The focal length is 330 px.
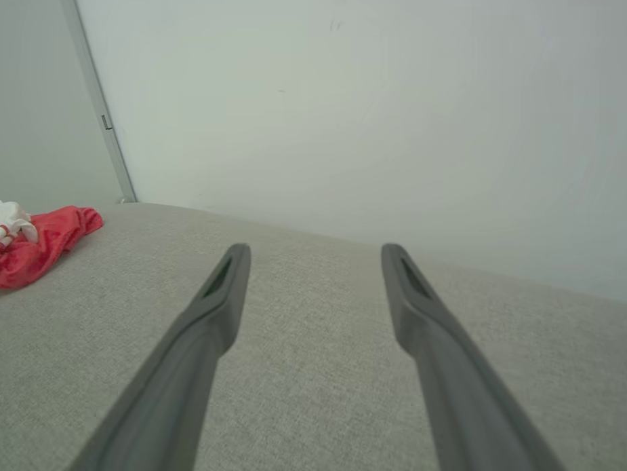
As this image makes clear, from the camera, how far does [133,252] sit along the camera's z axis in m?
0.38

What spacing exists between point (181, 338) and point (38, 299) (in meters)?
0.33

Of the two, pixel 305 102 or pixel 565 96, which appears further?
pixel 305 102

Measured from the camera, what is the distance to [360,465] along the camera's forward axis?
16.5 centimetres

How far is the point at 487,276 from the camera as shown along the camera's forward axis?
0.33 m

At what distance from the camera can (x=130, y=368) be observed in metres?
0.23

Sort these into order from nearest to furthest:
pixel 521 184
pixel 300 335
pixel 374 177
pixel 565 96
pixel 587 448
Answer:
pixel 587 448, pixel 300 335, pixel 565 96, pixel 521 184, pixel 374 177

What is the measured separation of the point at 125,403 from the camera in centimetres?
6.0

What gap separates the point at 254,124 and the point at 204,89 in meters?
0.14

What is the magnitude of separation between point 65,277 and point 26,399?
16.3 centimetres

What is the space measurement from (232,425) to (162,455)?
0.491 ft

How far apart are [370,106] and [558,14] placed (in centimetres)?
24.4

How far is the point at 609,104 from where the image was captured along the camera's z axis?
0.36 meters

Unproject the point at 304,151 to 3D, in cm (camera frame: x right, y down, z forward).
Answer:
(-1.6, -15.1, 59.6)

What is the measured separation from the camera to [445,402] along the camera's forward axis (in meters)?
0.07

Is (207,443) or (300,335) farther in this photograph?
(300,335)

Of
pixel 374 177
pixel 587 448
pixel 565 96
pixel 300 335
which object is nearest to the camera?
pixel 587 448

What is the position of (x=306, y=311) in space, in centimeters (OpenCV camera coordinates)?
(-0.6, 6.2, 27.4)

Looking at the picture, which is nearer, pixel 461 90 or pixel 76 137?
pixel 461 90

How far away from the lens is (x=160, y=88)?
0.72 m

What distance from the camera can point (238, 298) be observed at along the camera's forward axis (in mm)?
91

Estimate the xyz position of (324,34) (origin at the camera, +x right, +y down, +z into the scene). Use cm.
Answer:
(1.6, -30.4, 49.6)

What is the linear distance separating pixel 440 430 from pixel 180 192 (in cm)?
85.7
